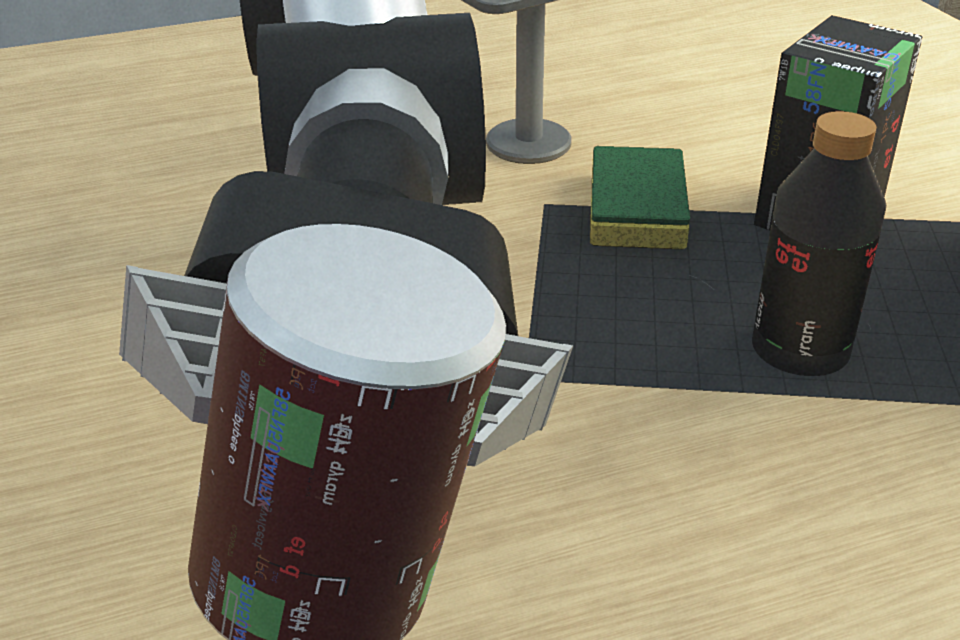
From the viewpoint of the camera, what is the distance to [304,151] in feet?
1.505

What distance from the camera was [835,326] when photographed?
618mm

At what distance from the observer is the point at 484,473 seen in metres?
0.578

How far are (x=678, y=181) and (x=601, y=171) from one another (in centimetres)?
5.5

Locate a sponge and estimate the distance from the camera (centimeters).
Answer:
(639, 198), 75.4 centimeters

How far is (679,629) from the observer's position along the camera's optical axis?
0.496 m

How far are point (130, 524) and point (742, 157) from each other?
1.763ft

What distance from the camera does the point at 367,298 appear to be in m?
0.282

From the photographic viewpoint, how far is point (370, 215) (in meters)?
0.384

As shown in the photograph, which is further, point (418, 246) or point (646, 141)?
point (646, 141)

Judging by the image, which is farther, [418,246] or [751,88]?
[751,88]

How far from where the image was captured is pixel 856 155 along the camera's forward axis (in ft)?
1.866

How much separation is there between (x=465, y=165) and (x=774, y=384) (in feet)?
0.810

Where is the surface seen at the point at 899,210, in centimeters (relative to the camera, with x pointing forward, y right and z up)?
(78.7, 30.1, 7.9)

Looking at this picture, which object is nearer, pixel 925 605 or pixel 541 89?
pixel 925 605

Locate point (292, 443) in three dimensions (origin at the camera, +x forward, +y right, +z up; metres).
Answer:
(0.270, -0.046, -0.030)

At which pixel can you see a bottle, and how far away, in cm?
(821, 251), 58.9 cm

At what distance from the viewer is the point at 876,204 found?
1.911 feet

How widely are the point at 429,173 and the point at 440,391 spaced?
0.660 ft
